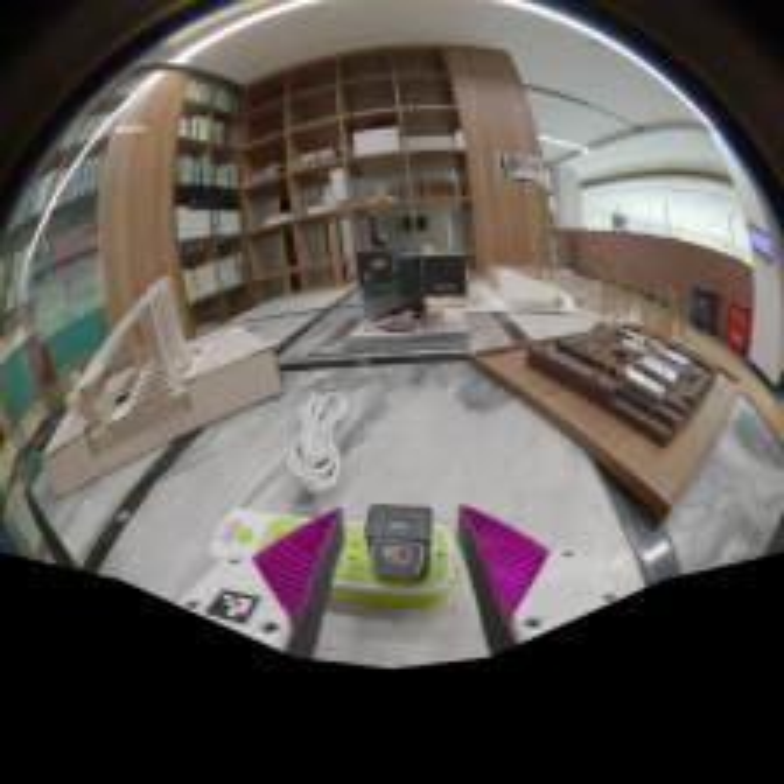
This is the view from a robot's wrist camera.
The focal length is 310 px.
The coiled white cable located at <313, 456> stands 0.040 meters high.
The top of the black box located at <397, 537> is 0.083 meters above the tabletop.
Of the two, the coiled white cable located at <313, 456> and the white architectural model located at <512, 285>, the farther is the white architectural model.
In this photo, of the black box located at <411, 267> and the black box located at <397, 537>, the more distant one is the black box located at <411, 267>.
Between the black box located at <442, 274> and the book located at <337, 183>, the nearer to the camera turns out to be the black box.
